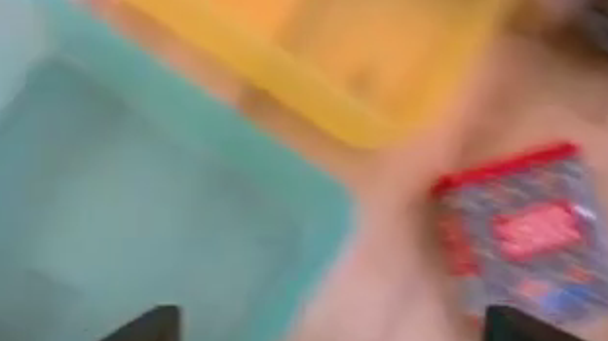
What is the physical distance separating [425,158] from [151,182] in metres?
0.139

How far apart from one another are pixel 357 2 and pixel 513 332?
0.896 ft

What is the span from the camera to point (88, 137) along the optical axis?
309 mm

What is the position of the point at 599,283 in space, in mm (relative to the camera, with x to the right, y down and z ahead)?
(129, 50, 276)

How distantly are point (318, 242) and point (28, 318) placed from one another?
0.143 m

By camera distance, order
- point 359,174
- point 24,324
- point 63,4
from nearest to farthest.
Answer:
point 63,4 < point 24,324 < point 359,174

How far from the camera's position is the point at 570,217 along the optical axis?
283 millimetres

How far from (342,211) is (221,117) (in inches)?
3.32

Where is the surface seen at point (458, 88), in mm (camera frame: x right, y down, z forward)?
(81, -42, 339)

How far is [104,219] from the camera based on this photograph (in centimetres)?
30.1

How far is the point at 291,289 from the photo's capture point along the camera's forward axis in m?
0.304

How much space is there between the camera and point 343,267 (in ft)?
1.016

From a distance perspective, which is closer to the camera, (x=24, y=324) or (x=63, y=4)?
(x=63, y=4)

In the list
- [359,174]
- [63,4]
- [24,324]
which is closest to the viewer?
[63,4]

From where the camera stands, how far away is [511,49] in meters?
0.348

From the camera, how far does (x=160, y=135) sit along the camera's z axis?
313 mm

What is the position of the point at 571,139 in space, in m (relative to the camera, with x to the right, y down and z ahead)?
(0.141, -0.016, 0.340)

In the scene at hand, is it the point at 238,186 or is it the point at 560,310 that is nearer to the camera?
the point at 560,310

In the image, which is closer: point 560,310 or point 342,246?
point 560,310

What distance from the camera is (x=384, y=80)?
33.5 centimetres

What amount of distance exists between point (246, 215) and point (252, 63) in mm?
73

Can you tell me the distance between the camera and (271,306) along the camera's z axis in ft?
0.987

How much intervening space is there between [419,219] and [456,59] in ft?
0.292
